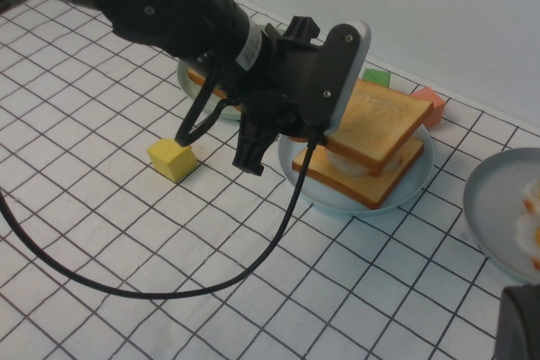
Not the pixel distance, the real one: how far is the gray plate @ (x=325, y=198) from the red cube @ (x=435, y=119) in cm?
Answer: About 18.7 centimeters.
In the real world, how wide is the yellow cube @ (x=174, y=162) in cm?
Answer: About 4.9 centimeters.
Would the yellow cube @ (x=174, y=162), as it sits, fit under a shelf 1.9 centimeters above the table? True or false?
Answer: False.
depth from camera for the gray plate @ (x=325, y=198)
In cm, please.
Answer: About 56.7 centimeters.
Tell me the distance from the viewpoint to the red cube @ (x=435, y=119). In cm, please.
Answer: About 63.5 centimeters.
